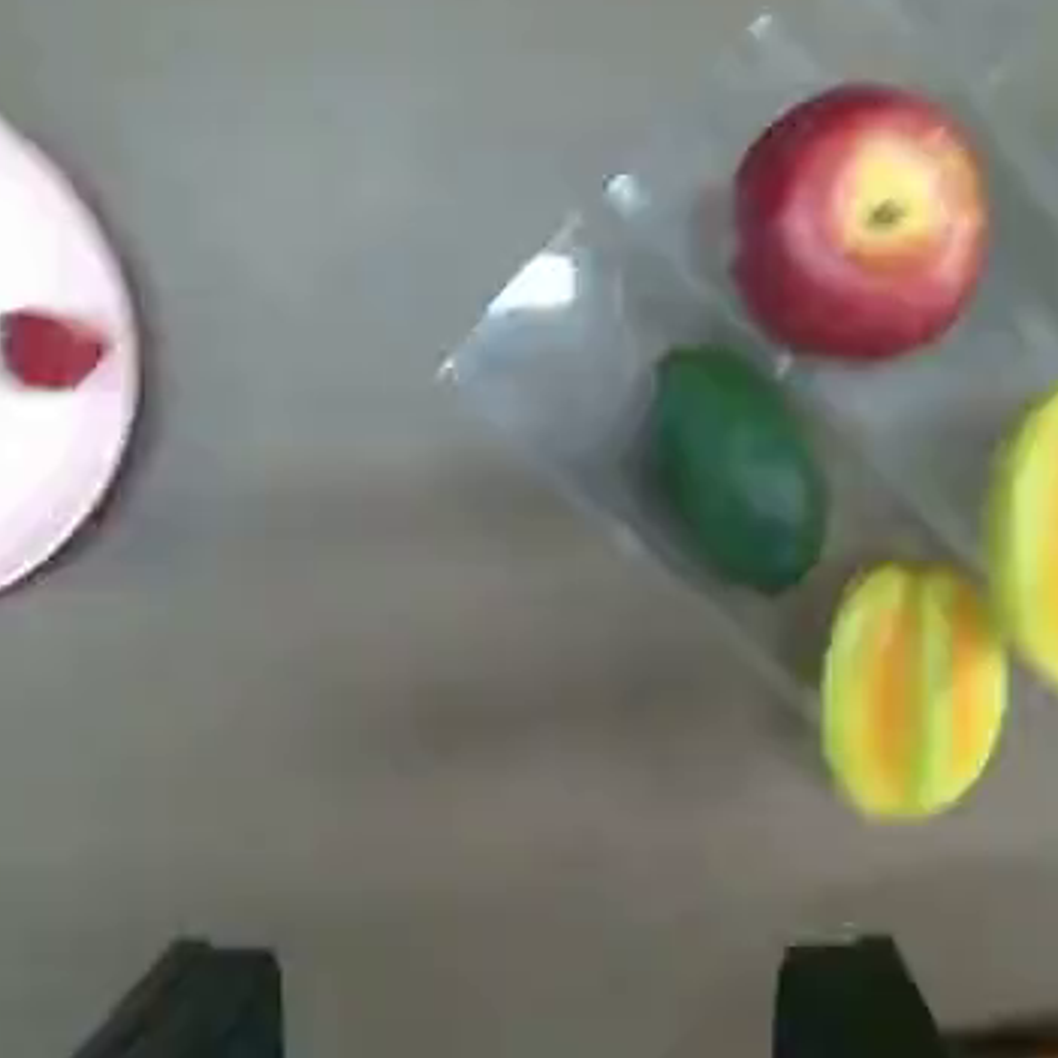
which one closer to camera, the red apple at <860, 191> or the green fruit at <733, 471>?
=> the red apple
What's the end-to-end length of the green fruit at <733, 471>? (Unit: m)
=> 0.096 metres
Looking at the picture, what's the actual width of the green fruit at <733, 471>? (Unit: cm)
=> 5.5 centimetres
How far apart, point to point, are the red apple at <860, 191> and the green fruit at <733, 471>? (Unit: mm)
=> 116 millimetres
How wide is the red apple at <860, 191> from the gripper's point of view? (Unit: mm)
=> 74 millimetres
